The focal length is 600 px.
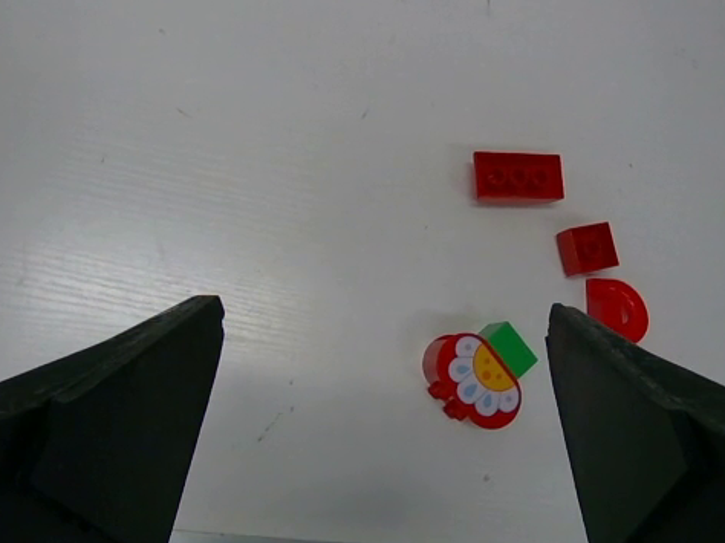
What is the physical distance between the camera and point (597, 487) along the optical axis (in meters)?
0.108

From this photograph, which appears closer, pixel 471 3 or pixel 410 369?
pixel 410 369

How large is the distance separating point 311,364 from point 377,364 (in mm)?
41

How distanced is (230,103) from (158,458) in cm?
30.9

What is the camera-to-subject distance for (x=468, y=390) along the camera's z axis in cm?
35.9

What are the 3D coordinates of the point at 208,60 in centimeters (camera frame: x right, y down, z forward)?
(-9.9, -13.6, 38.9)

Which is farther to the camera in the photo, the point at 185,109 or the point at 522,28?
the point at 522,28

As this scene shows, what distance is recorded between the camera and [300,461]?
0.369m

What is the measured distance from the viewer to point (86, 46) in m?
0.377

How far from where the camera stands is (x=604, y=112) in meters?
0.438

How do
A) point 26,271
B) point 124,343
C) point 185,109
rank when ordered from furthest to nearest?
point 185,109 > point 26,271 > point 124,343

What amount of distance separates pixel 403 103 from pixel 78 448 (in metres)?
0.355

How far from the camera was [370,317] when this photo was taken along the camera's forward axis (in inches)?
15.21

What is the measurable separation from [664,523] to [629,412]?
17mm

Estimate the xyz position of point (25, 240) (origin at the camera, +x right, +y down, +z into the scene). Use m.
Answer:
(-0.193, -0.018, 0.357)

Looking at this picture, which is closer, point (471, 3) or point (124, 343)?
point (124, 343)

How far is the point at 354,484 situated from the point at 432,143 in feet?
0.746

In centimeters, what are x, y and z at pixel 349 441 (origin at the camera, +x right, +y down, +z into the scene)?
(-0.7, 10.4, 37.5)

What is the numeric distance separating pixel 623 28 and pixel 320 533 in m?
0.426

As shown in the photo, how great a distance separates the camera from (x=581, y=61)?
44.0 centimetres

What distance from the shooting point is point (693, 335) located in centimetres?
42.7

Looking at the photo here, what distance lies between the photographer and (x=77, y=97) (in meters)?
0.372

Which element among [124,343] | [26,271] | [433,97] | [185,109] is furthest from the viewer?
[433,97]
